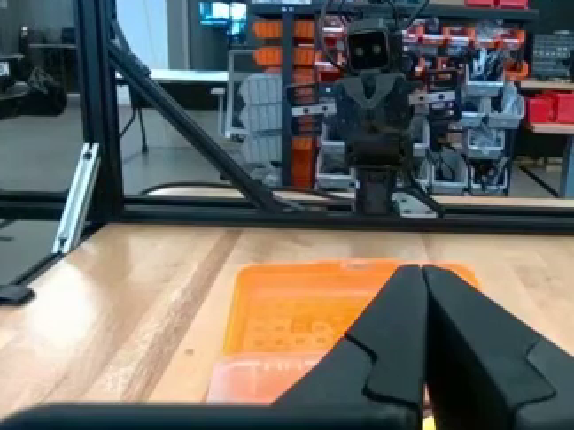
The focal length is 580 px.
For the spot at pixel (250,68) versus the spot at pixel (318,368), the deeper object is the spot at pixel (250,68).
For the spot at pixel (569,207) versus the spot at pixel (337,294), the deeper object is the spot at pixel (569,207).
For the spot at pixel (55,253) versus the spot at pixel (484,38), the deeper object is the spot at pixel (484,38).
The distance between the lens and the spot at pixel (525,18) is 2.09 meters.
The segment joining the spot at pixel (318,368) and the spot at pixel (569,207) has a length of 0.85 meters.
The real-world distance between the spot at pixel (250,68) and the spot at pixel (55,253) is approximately 2.85 meters.
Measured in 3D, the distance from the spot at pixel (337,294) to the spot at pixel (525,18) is 1.97 meters.
